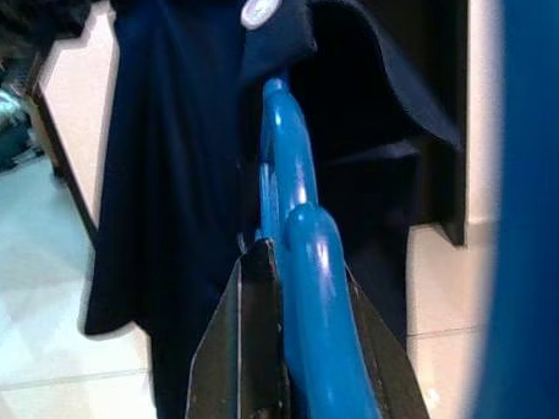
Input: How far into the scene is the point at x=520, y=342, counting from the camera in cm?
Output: Depth: 6.3 centimetres.
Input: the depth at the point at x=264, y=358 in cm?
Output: I'd estimate 7.0 centimetres.
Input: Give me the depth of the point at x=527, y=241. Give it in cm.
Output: 6.2 centimetres.
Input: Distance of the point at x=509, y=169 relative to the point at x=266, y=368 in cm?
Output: My estimate is 4.0 centimetres.
